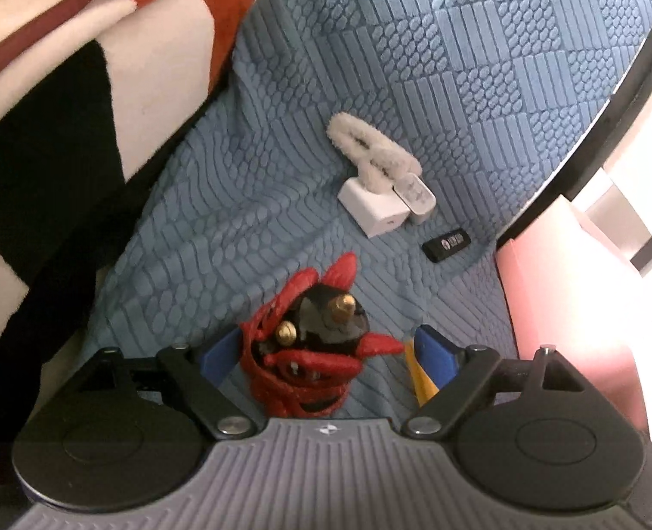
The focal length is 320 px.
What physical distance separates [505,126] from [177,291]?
1.073 ft

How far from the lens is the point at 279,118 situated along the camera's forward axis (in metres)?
0.280

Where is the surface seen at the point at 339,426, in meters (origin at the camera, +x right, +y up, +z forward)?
(0.003, -0.034, 0.063)

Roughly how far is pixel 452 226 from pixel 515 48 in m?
0.215

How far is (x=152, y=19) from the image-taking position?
132mm

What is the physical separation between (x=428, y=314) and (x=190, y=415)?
237mm

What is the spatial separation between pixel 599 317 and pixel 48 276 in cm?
39.8

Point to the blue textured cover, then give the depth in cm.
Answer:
[416, 70], 25.5 cm

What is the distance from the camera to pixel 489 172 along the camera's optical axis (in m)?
0.312

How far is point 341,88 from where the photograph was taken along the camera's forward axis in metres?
0.275

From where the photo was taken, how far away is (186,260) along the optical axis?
20.0cm

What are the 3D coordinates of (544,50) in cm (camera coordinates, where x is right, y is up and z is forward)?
(21.0, 20.3, 21.0)

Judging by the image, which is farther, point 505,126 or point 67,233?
point 505,126

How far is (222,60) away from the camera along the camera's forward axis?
0.236m

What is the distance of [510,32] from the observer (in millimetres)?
207

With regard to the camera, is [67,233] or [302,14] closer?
[67,233]

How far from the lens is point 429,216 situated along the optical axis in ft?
1.145

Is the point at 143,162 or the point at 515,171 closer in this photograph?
the point at 143,162
